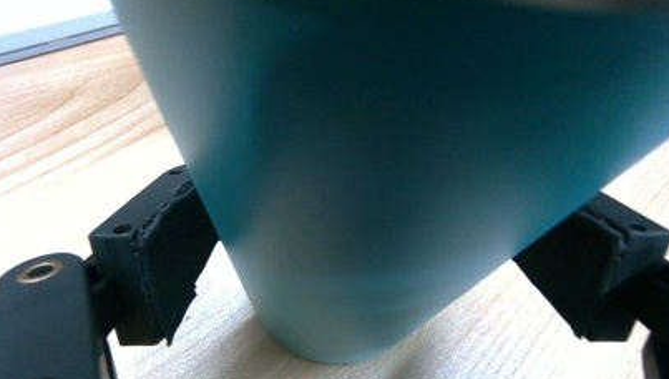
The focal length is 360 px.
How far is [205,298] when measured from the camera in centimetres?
11.5

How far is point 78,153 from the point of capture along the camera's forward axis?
148mm

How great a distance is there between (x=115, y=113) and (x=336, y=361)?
14.7cm

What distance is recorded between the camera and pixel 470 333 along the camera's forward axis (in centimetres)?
11.7

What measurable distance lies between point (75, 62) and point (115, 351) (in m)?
0.161

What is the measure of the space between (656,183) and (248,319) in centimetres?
19.8

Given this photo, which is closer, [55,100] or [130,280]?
[130,280]

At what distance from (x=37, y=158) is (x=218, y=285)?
3.81 inches

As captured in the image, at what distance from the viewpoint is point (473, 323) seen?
0.119 meters

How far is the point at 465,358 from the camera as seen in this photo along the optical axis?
111 mm

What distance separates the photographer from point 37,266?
0.063 m

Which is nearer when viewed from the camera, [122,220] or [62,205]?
[122,220]

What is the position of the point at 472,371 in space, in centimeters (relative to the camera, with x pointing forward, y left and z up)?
(10.9, -4.2, -5.5)

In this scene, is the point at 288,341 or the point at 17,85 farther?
the point at 17,85

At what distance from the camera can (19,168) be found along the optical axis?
140 millimetres

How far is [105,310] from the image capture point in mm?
63

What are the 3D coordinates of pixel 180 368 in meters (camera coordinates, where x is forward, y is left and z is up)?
(0.101, 0.044, -0.051)
